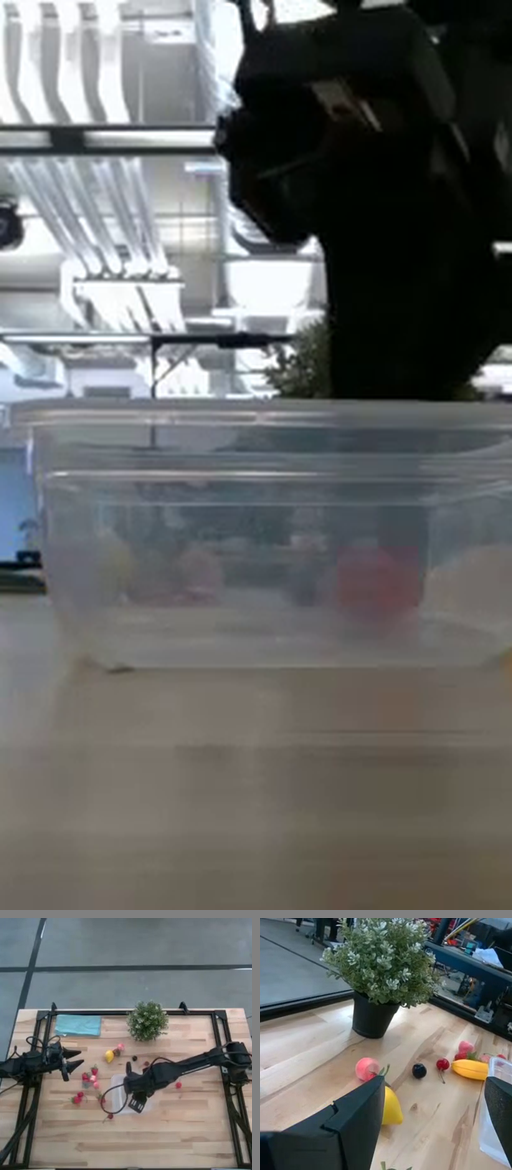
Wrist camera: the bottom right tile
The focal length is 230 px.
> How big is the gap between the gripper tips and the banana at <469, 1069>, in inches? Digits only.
13.3
